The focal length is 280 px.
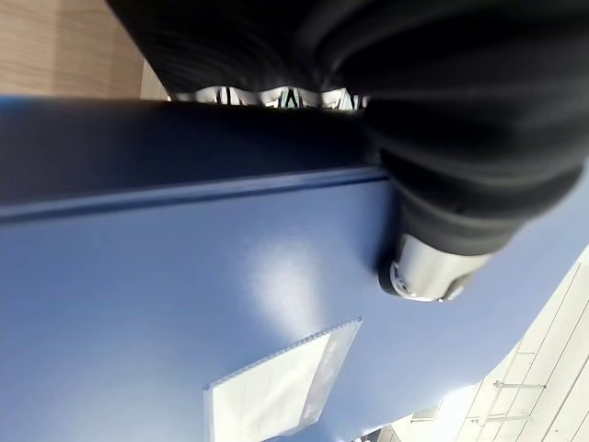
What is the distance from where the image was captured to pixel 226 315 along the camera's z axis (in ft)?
0.26

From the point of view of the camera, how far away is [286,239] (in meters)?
0.08

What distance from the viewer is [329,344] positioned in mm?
108

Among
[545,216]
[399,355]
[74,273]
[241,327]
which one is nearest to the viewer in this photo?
[74,273]

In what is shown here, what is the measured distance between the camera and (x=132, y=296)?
0.07 m

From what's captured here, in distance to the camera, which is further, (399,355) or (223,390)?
(399,355)

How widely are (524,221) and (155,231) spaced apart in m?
0.09

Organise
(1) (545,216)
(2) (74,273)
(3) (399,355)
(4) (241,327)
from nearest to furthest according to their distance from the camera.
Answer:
(2) (74,273) → (4) (241,327) → (1) (545,216) → (3) (399,355)

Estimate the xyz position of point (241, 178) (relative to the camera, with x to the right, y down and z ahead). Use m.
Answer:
(-0.014, -0.012, 0.065)

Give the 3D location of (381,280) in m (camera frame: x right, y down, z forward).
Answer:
(0.027, 0.018, 0.095)

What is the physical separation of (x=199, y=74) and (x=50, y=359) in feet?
0.27

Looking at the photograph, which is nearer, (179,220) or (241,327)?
(179,220)

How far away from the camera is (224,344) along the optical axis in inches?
3.36

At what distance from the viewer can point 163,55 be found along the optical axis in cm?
6.7

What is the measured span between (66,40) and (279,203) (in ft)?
2.03

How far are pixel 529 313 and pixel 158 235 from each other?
0.20 metres

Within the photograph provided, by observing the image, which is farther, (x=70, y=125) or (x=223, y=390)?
(x=223, y=390)

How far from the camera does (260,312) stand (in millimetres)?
84

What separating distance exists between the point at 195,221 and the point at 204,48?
4.1 centimetres

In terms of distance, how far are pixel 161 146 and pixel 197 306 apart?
0.04 metres

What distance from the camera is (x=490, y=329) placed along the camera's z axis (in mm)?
166

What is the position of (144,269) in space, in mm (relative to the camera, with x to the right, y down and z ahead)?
(-38, 10, 66)

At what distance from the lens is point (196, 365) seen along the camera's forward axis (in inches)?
3.38
